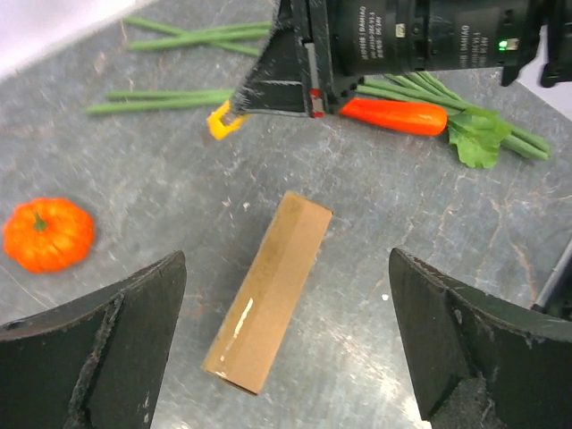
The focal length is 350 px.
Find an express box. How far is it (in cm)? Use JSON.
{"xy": [268, 290], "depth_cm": 31.1}
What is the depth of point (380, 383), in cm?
38.3
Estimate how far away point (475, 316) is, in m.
0.081
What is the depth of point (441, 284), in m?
0.104
